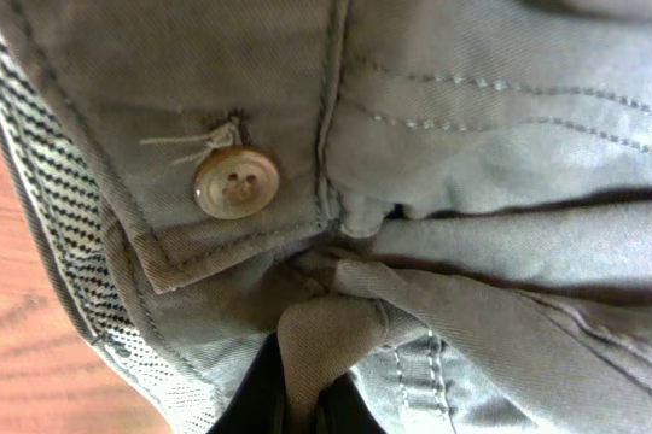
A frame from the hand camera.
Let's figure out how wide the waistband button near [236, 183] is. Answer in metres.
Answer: 0.021 metres wide.
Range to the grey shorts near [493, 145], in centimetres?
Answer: 9.7 centimetres from the camera.
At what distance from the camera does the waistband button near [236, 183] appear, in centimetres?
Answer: Approximately 9.9 centimetres.
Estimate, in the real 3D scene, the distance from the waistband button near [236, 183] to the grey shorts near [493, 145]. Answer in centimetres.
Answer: Roughly 6.5 centimetres.
